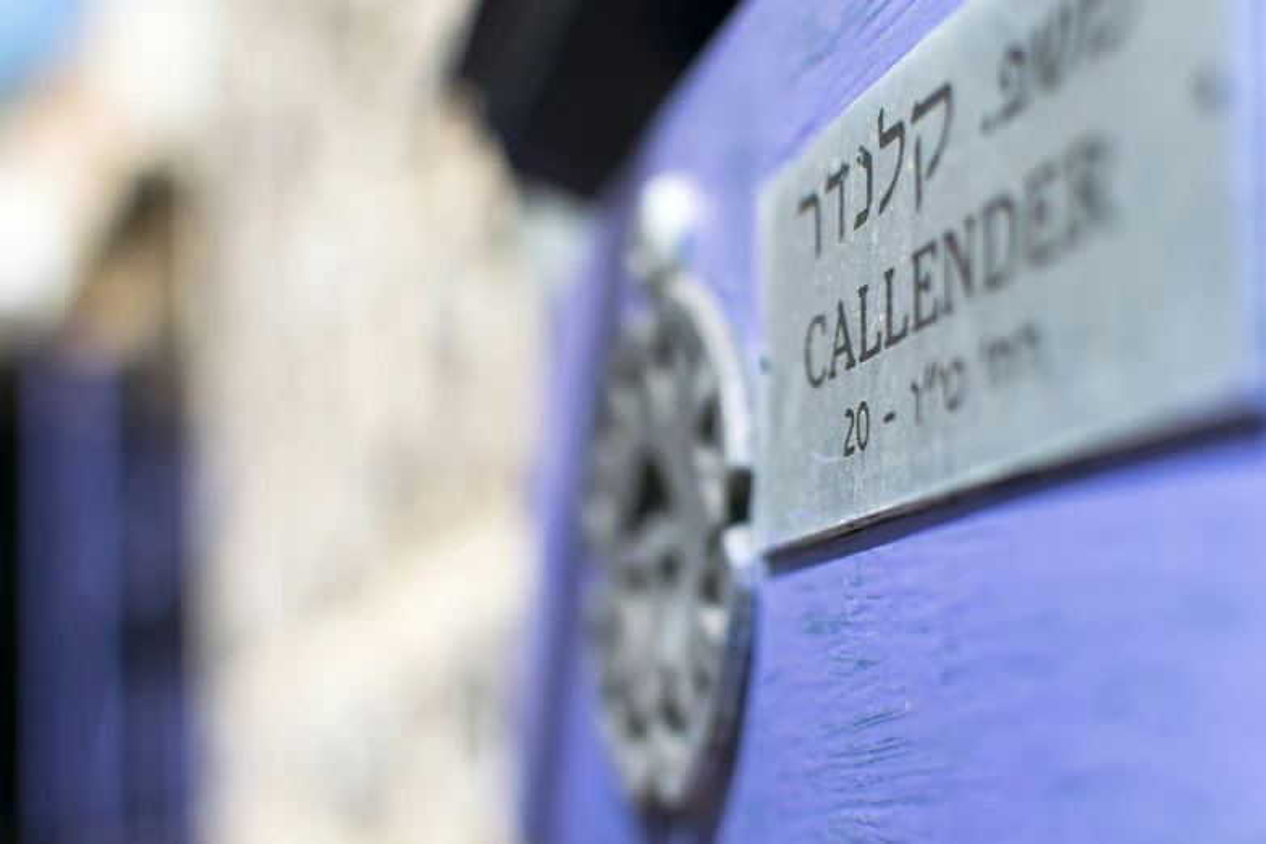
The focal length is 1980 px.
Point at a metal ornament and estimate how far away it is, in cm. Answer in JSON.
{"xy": [670, 548], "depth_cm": 34.0}
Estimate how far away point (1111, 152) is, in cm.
21.4
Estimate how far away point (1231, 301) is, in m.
0.20
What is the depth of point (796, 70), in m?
0.29
